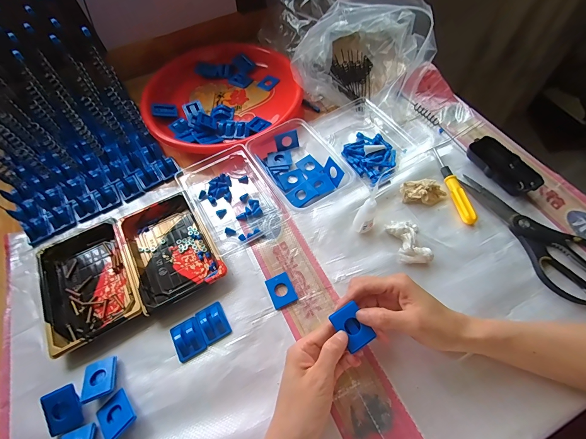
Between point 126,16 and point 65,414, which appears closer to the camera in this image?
point 65,414

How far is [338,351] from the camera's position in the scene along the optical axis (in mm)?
289

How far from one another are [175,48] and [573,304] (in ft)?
2.68

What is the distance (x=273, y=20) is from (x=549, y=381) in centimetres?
73.8

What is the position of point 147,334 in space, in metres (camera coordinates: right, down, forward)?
(-0.185, 0.147, 0.379)

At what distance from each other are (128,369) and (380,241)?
363 millimetres

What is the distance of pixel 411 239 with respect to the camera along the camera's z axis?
397mm

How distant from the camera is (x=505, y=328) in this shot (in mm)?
311

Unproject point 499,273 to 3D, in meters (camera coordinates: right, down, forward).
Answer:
(0.272, 0.072, 0.391)

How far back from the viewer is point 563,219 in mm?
434

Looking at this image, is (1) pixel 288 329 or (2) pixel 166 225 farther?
(2) pixel 166 225

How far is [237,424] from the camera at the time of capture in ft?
1.06

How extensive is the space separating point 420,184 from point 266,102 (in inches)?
13.15

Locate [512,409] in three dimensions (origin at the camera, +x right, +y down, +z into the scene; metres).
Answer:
(0.235, 0.203, 0.318)

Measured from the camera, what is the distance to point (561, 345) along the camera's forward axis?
1.016ft

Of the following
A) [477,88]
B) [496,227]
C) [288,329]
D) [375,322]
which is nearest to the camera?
[375,322]

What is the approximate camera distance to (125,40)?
0.61 m

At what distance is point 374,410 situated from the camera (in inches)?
12.70

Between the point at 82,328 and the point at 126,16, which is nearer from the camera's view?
the point at 82,328

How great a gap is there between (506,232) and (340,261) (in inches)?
9.68

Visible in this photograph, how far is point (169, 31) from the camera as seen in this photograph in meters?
0.62

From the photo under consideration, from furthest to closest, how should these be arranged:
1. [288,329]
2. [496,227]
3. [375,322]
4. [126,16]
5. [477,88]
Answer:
[477,88], [126,16], [496,227], [288,329], [375,322]

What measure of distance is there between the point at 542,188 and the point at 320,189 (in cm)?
34.2
